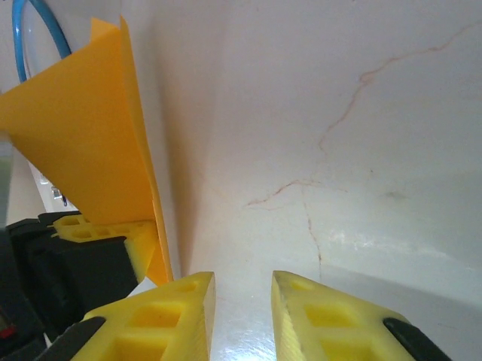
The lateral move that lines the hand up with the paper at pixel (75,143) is 0.092 metres left.
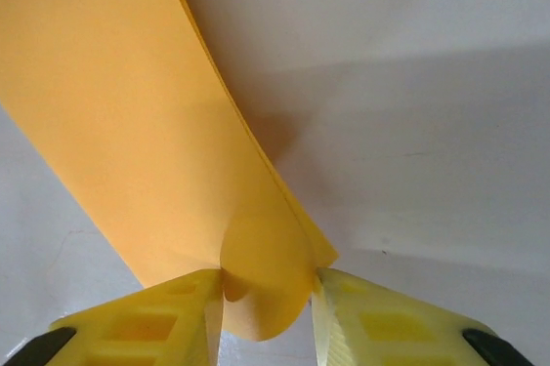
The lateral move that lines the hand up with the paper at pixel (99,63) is 0.046 metres left.
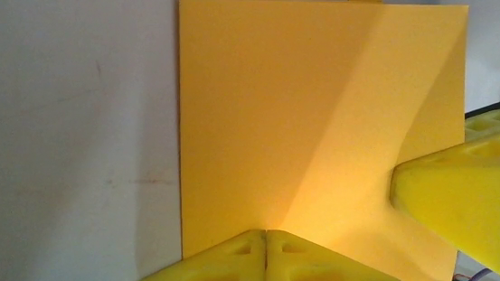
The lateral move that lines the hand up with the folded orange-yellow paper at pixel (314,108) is 0.012 metres right.
